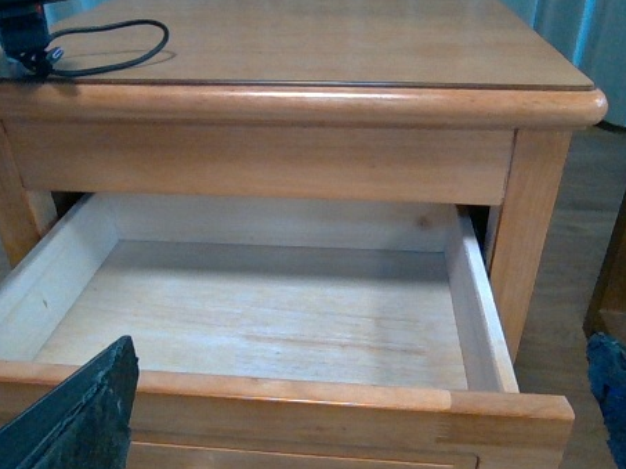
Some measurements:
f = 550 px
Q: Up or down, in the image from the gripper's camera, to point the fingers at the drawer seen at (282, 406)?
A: down
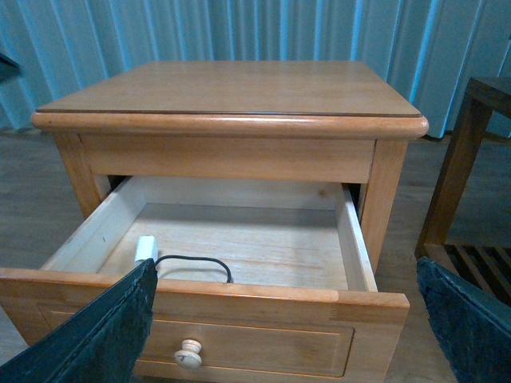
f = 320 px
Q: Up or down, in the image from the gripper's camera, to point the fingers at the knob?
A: down
